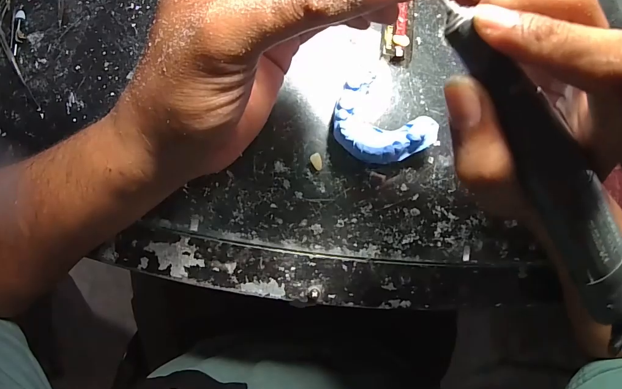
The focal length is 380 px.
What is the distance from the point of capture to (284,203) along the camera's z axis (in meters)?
0.235

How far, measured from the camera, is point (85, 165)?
14.4cm

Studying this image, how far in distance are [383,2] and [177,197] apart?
173 mm

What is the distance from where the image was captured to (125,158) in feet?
0.471

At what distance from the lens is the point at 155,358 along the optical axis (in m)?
0.433

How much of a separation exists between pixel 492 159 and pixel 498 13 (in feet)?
0.148

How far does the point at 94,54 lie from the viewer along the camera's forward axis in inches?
8.93

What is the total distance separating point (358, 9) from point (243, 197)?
14.5 cm

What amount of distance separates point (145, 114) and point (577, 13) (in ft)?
0.521

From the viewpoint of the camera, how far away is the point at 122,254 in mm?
226

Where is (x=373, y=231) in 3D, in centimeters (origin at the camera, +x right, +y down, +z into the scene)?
(3.9, 2.4, 23.9)

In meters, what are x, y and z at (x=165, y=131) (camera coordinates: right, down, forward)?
(-0.055, -0.022, 0.134)

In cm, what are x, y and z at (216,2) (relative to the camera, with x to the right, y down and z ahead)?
(-3.3, -6.5, 11.5)

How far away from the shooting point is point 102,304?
0.943 meters

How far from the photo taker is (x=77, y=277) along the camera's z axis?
0.956 meters

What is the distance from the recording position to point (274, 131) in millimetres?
236

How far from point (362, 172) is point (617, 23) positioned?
33.9 cm
